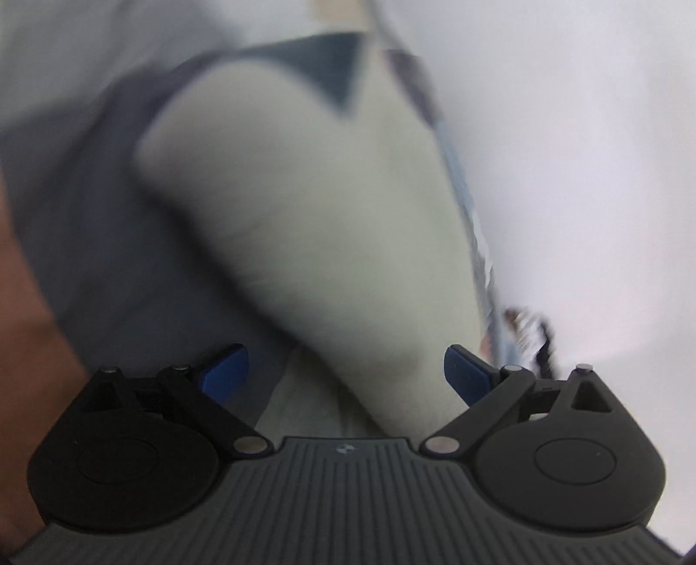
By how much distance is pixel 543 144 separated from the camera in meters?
1.025

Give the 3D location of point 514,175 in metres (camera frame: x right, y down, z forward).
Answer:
(0.664, -0.416, 1.144)

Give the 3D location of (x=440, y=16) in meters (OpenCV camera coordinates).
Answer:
(0.340, -0.949, 0.873)

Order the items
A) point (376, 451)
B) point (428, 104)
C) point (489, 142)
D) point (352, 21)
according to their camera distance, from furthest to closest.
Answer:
point (489, 142) → point (428, 104) → point (352, 21) → point (376, 451)

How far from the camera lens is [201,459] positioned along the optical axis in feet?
0.179

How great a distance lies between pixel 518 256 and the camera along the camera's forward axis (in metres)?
1.340

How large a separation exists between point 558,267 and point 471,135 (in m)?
0.721

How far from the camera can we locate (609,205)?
3.388 ft

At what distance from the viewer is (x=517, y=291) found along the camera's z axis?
4.713 feet

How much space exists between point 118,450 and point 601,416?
0.373ft

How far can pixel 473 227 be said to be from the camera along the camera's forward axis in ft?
2.629

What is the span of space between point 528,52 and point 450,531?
1.327 meters

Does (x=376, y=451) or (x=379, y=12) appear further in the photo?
(x=379, y=12)

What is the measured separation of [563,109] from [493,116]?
28.8 centimetres

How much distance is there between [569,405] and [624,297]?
1.754m

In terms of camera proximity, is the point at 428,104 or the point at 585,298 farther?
the point at 585,298

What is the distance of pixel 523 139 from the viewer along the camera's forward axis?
104.6 centimetres

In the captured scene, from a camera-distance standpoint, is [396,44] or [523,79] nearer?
[396,44]

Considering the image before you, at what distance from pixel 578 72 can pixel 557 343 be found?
53.08 inches

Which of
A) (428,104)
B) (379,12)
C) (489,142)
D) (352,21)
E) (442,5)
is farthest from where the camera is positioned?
(489,142)

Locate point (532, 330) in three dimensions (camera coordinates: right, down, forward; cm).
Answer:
(92.1, 25.0, 144.6)

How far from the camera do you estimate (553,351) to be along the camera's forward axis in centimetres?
156.0

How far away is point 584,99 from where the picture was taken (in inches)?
33.20
